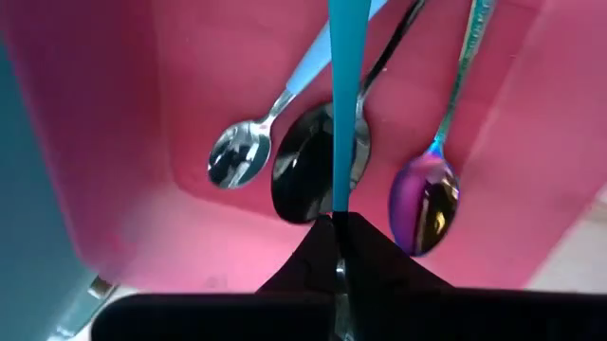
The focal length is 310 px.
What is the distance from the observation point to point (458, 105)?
0.142 meters

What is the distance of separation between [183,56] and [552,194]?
201 mm

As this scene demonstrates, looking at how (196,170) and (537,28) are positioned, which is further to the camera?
(196,170)

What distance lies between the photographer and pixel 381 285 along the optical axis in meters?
0.060

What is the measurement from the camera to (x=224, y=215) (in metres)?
0.206

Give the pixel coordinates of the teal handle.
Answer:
(338, 201)

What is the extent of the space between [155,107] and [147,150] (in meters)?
0.028

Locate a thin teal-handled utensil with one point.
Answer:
(339, 104)

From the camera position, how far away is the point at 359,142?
15.5 centimetres

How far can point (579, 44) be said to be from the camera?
0.119 meters

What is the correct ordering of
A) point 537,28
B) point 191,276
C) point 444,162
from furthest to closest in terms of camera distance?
1. point 191,276
2. point 444,162
3. point 537,28

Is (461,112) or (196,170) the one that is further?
(196,170)

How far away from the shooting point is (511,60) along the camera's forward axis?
0.427ft

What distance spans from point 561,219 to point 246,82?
0.180 meters

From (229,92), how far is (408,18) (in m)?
0.093

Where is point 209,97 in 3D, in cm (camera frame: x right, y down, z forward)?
(-5.3, -4.1, 16.6)

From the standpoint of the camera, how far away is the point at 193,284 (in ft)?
0.823

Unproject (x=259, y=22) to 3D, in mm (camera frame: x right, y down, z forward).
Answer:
(-22, -70, 142)

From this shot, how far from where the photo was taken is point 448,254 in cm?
18.6
